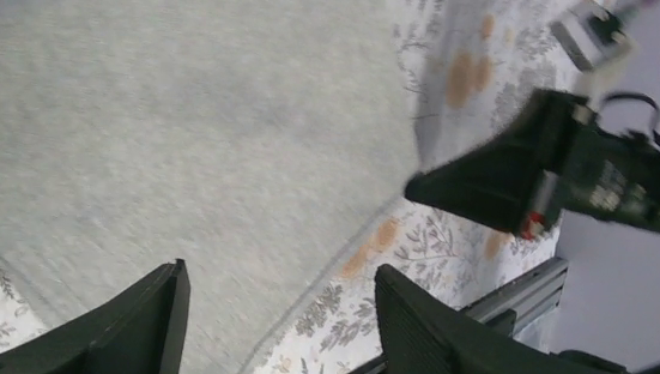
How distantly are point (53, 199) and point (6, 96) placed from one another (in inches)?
1.77

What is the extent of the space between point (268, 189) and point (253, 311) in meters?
0.077

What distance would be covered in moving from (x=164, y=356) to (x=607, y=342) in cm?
86.7

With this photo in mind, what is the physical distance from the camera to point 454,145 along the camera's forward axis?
1.507ft

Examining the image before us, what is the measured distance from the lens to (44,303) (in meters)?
0.210

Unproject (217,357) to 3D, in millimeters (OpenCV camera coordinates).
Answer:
(-67, 102, 298)

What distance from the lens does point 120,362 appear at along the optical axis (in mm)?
84

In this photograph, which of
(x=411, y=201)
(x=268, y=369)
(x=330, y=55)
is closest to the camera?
(x=330, y=55)

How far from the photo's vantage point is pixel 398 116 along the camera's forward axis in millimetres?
371

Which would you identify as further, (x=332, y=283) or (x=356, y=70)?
(x=332, y=283)

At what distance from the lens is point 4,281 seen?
195mm

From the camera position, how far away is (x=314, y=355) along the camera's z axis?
373 millimetres

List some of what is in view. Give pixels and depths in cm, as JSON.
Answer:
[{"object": "napkin", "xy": [135, 91], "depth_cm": 22.1}]

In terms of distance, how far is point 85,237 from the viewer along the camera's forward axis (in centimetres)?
21.8

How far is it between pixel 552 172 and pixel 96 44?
0.285 metres

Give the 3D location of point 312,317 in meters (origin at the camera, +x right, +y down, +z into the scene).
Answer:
(-0.013, 0.091, 0.359)

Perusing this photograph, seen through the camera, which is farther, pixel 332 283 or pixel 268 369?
pixel 332 283

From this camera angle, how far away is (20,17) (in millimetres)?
181
